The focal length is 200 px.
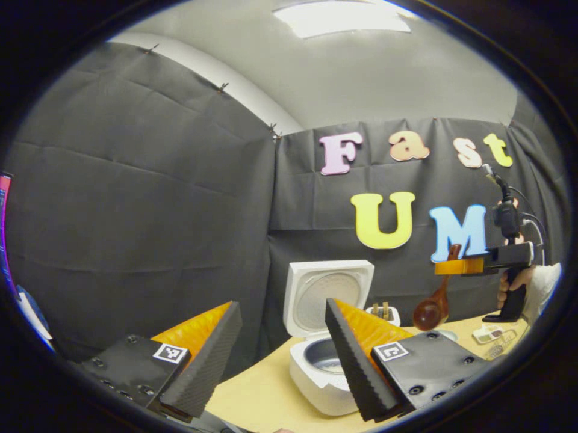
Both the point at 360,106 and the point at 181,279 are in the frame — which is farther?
the point at 360,106

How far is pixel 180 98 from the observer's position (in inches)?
26.77

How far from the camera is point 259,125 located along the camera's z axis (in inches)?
51.91

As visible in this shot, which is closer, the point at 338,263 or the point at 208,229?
the point at 338,263

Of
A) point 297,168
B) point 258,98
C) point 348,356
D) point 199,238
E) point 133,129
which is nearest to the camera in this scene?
point 348,356

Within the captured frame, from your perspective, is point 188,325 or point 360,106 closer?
point 188,325

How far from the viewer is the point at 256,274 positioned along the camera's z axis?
109.8cm

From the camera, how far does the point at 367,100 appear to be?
209.7 centimetres

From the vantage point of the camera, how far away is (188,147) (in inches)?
29.68

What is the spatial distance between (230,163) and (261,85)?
2216mm

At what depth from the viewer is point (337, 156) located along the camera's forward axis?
120.0 cm

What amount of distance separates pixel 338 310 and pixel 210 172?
0.930 m

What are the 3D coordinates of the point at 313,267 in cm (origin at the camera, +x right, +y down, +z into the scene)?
(6.5, 14.7, 47.2)

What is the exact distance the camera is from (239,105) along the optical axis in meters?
1.114

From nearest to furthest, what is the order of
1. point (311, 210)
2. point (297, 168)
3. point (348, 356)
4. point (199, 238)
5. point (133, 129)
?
point (348, 356) < point (133, 129) < point (199, 238) < point (311, 210) < point (297, 168)

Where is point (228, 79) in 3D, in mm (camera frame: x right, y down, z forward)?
(-725, -1955, 1728)

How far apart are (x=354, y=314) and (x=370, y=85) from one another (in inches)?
111.32

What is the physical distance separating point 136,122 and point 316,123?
3.066 metres

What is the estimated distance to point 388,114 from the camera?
2.226 metres

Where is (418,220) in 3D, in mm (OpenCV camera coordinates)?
(675, 21, 839)

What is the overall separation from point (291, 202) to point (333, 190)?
29.8 cm

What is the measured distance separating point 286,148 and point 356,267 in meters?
1.244

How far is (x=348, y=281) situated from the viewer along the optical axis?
510mm
